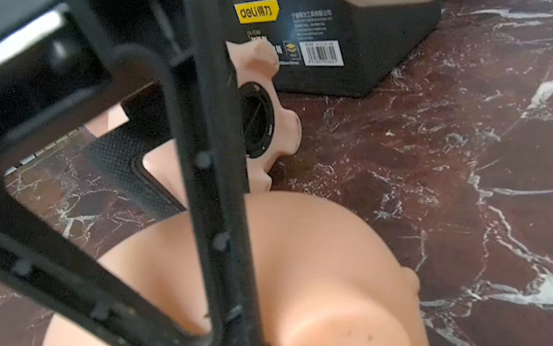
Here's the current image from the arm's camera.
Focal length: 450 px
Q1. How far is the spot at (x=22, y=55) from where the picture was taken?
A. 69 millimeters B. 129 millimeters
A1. A

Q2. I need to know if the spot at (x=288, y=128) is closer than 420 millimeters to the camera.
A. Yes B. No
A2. A

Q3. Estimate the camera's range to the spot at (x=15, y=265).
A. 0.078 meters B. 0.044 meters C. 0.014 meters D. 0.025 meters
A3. A

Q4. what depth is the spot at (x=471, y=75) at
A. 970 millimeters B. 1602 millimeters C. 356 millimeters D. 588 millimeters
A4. C

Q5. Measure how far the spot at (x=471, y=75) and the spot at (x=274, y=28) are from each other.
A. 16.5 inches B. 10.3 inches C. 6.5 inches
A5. C

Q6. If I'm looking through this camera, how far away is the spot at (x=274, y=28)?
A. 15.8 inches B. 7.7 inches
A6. A

